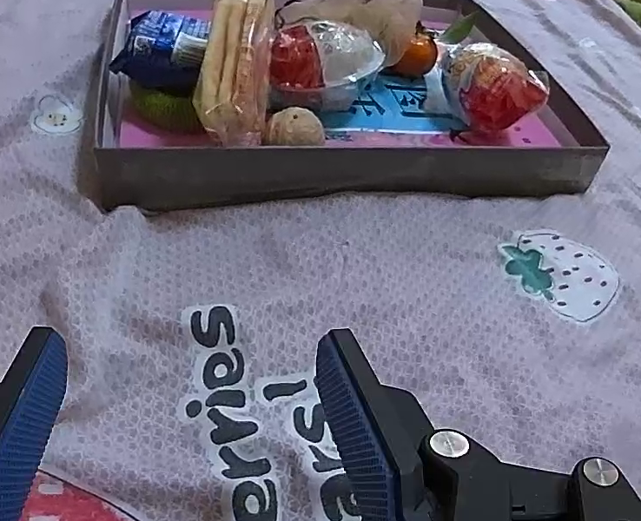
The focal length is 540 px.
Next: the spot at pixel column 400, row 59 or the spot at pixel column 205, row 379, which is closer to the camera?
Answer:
the spot at pixel column 205, row 379
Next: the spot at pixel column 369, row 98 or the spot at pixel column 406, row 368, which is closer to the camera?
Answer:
the spot at pixel column 406, row 368
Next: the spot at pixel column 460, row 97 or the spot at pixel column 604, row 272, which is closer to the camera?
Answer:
the spot at pixel column 604, row 272
